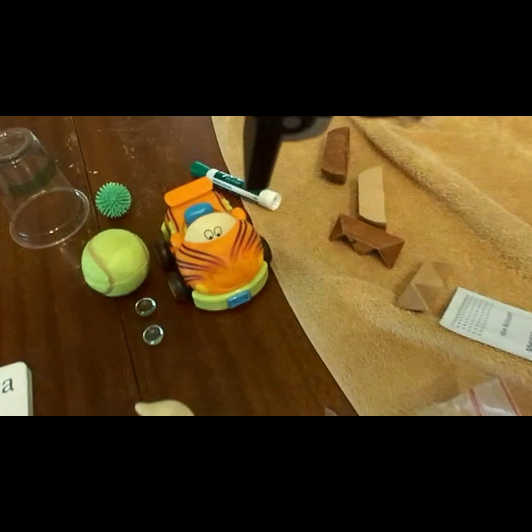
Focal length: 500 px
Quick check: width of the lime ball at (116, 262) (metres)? 0.061
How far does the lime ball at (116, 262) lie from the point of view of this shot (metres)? 0.439
